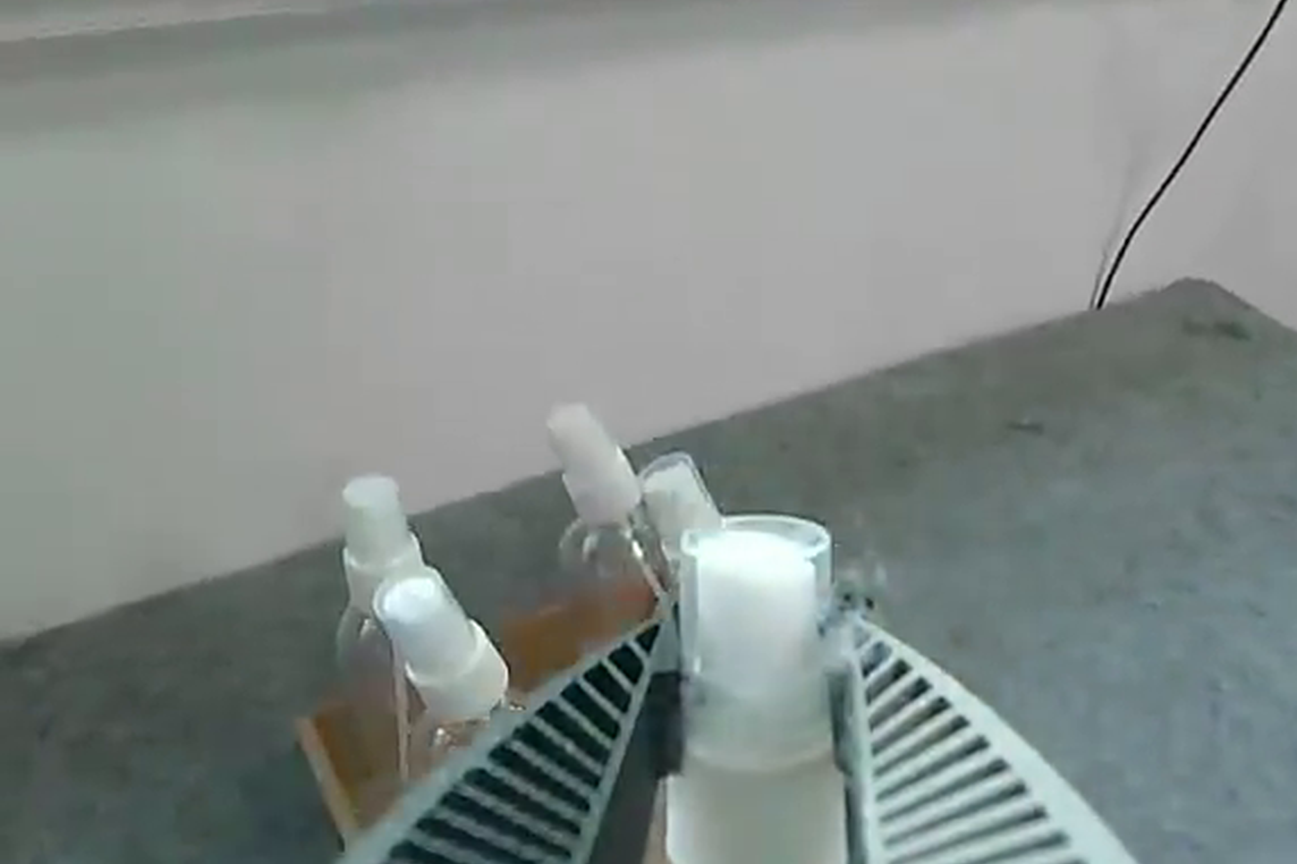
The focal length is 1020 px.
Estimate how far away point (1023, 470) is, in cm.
55.4
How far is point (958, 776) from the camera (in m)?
0.096
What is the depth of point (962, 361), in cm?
65.4
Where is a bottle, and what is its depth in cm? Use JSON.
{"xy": [456, 667], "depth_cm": 25.6}
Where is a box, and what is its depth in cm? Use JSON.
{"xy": [350, 740], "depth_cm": 36.0}
